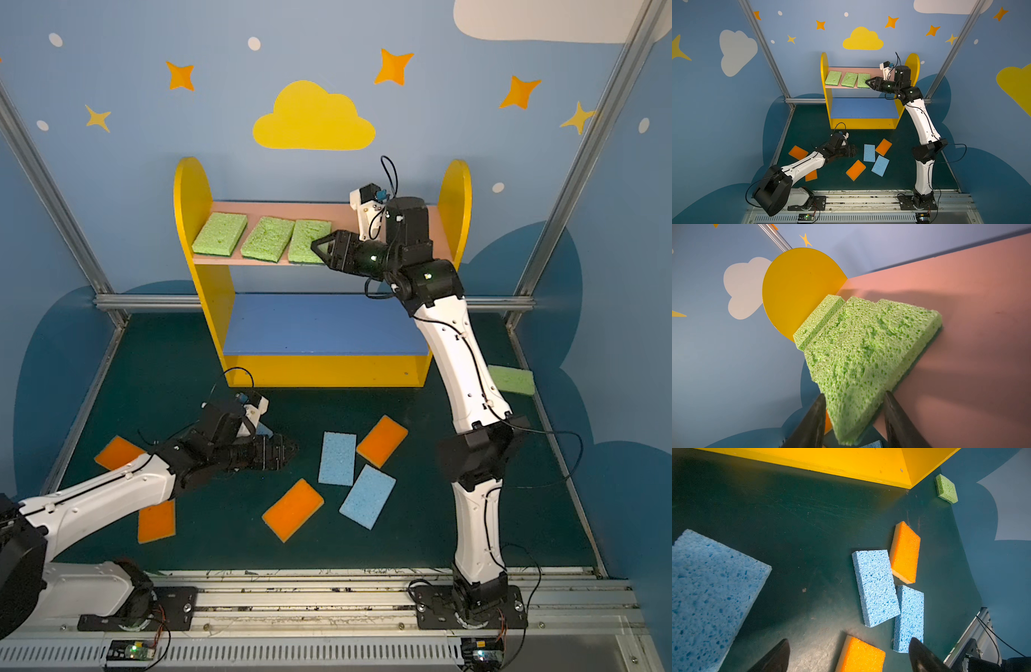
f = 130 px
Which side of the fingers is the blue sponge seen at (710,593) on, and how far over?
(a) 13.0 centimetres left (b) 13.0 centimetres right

a

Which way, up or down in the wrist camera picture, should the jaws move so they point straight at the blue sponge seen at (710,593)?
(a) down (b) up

b

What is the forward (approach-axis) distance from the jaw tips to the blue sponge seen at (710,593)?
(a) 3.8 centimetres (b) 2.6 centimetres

a

